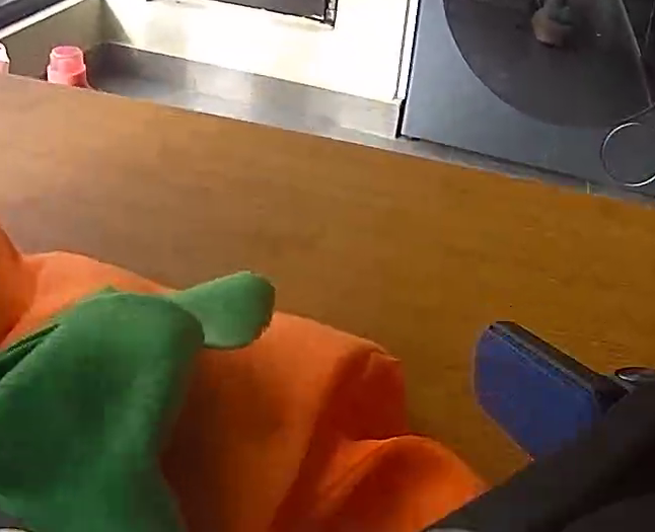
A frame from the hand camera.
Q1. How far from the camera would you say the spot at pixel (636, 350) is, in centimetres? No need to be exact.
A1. roughly 31 centimetres

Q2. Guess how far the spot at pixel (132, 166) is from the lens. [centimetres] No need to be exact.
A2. roughly 37 centimetres

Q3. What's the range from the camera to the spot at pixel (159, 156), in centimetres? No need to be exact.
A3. roughly 39 centimetres

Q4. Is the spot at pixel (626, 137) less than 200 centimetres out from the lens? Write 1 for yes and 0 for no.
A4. 1

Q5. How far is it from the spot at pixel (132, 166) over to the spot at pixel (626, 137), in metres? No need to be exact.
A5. roughly 1.27 metres

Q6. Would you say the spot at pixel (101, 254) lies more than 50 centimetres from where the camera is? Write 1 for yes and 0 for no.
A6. 0

